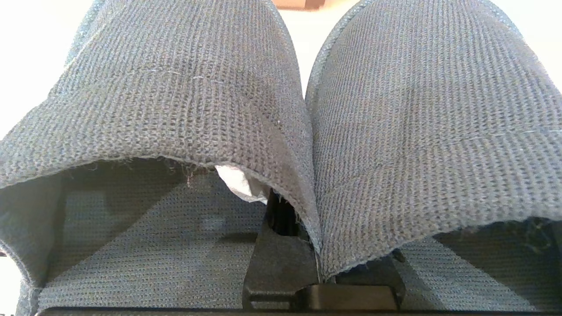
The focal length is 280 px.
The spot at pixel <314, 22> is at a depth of 57.5 centimeters.
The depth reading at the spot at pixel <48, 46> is 57.1 centimeters.
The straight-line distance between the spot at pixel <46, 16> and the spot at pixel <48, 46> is 6.1 centimeters.
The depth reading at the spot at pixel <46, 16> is 57.2 centimeters.
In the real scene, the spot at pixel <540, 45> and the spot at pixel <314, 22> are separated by 46.4 centimeters, point to point.
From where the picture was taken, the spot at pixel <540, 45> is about 57.4 centimeters away.
